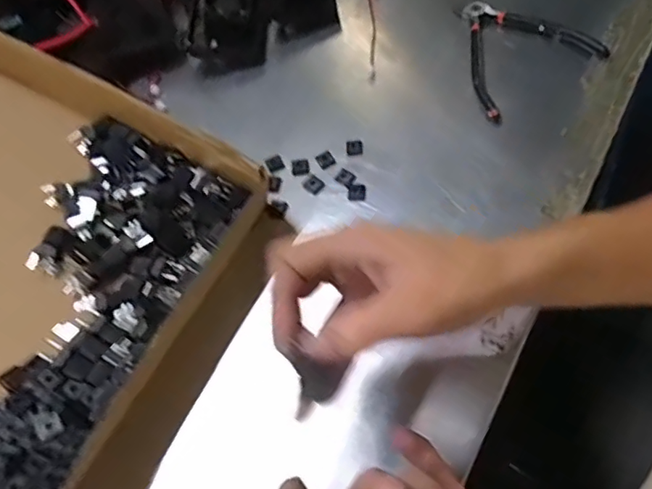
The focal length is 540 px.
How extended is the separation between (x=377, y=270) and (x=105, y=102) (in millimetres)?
277

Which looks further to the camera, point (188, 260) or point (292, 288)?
point (188, 260)

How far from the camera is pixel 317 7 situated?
531mm

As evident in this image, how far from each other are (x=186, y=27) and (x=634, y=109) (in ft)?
3.287

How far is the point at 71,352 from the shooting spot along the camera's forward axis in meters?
0.396

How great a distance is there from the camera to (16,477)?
0.372 meters

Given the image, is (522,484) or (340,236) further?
(522,484)

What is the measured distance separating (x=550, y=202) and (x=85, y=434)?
0.358m

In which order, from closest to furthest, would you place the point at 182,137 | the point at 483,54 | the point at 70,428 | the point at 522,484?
the point at 70,428
the point at 182,137
the point at 483,54
the point at 522,484

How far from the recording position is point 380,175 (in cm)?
43.8

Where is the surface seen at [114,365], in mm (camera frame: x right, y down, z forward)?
(-134, 79, 391)

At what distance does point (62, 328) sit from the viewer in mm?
403

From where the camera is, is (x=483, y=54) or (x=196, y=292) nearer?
(x=196, y=292)

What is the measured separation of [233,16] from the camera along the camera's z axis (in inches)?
20.88

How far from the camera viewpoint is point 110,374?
0.389 meters

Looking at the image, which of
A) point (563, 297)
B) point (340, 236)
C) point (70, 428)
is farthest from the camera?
point (70, 428)

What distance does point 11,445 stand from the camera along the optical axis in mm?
379

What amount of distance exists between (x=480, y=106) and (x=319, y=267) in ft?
0.855

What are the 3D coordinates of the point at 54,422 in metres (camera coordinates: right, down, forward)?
(-0.164, 0.112, 0.380)

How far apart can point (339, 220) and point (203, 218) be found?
99 mm

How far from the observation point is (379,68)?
19.52 inches

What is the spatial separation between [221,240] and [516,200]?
8.83 inches

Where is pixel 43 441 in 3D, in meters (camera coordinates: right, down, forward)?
(-0.169, 0.122, 0.377)
